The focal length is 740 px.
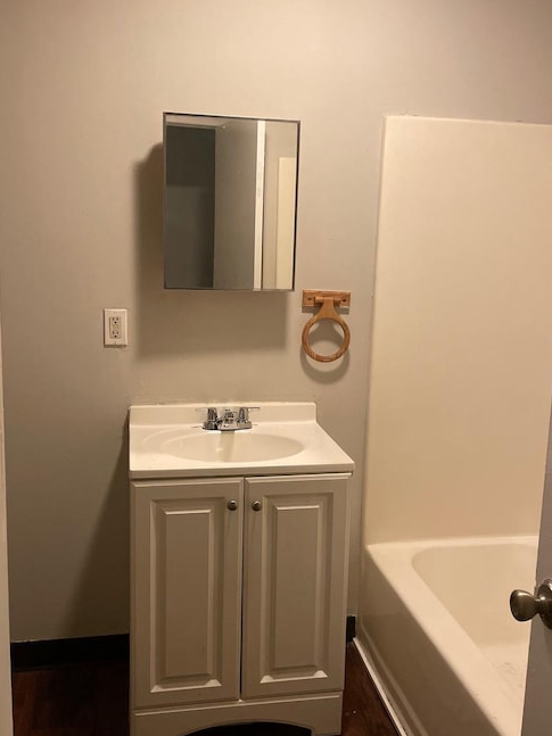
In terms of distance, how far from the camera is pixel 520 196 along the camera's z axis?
248 cm

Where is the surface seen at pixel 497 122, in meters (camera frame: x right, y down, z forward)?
(0.73, -0.81, 2.44)

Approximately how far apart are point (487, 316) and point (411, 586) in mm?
938

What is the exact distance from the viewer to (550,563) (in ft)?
3.33

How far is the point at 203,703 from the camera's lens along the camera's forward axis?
208cm

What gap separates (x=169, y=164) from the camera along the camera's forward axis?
2.20 m

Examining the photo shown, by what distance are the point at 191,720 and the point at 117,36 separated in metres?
2.00

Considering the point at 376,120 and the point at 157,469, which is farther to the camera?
the point at 376,120

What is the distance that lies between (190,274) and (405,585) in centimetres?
119

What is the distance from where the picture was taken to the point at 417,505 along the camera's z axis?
2.60 metres

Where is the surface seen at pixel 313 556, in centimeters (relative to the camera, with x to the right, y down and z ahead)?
(11, 53, 208)

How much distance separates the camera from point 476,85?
2.43 meters

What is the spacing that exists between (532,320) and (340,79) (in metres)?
1.03

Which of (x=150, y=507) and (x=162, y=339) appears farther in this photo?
(x=162, y=339)

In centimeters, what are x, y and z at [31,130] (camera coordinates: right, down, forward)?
(-73, -71, 220)

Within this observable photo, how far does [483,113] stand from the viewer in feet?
8.01

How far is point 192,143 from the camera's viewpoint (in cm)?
221

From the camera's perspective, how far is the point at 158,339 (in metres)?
2.37

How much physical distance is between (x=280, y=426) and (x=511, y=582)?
1.00 meters

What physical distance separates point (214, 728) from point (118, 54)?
203 centimetres
